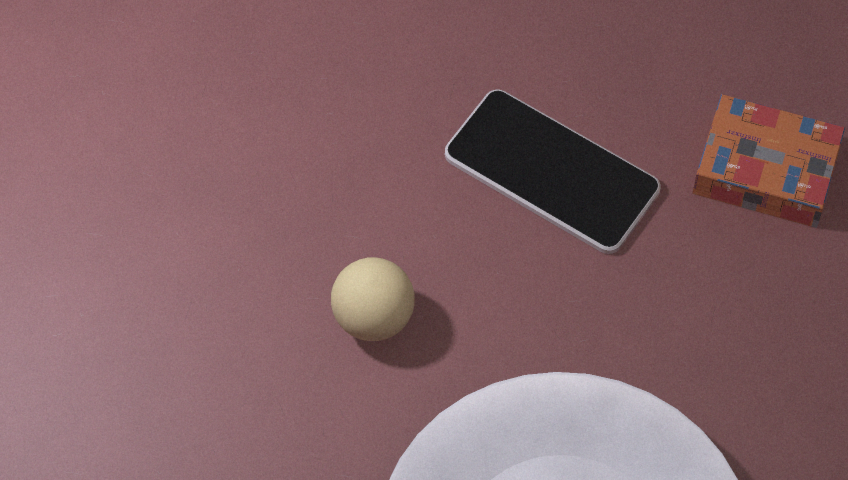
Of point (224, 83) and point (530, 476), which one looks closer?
point (530, 476)

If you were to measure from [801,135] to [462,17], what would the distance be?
0.878 feet

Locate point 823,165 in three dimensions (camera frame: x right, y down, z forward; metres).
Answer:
(0.279, -0.052, 1.525)

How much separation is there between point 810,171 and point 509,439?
11.37 inches

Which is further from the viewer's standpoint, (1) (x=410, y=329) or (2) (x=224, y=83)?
(2) (x=224, y=83)

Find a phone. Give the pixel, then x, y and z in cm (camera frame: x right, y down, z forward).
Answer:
(553, 171), at (9.2, -4.9, 154.7)

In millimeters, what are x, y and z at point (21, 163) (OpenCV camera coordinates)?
(-288, -55, 1561)

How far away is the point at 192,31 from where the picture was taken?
161.5 cm

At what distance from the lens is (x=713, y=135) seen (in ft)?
5.042

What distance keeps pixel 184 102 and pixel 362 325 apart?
244 millimetres

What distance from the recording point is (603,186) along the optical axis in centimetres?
154.1

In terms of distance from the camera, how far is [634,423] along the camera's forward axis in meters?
1.445

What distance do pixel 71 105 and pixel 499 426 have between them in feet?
1.317

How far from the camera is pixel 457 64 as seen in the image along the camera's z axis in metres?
1.600

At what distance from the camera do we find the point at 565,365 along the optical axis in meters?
1.483

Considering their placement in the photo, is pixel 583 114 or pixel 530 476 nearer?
pixel 530 476

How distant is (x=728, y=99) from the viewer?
155.1 cm

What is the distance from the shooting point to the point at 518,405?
145.0cm
